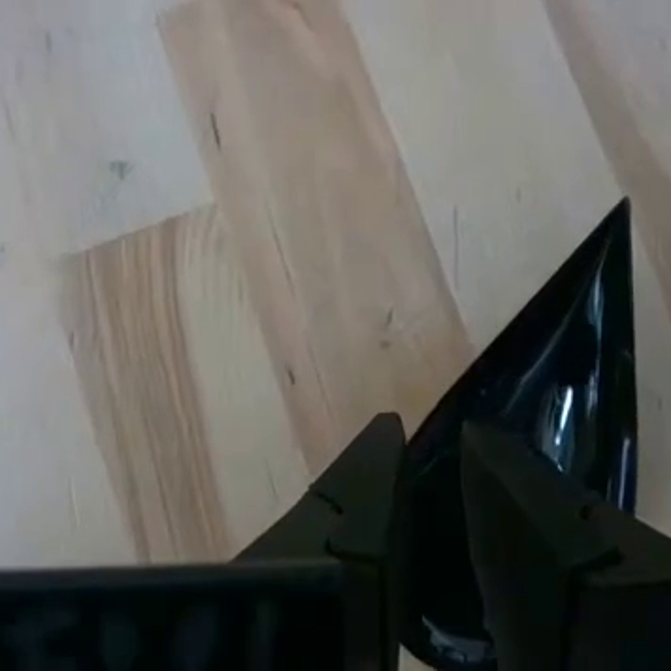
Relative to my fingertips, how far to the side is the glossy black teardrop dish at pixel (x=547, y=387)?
right 22mm
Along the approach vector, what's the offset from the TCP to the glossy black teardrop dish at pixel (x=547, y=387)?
11mm
